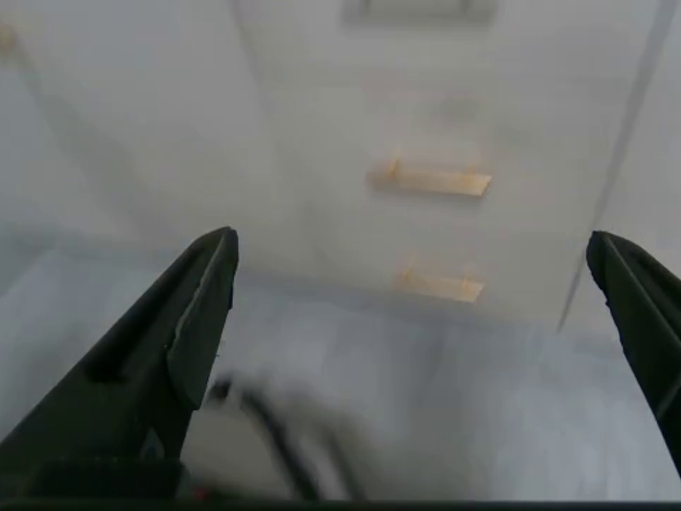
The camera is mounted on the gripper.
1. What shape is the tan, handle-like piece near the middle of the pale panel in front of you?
It is a short, straight horizontal bar.
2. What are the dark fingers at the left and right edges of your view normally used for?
They are used for gripping and holding objects.
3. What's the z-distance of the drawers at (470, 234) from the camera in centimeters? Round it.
The drawers at (470, 234) sits about 68 cm away.
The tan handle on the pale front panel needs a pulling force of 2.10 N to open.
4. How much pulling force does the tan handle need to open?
2.10 N
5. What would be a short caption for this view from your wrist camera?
Dark gripper fingers facing pale panels with handles
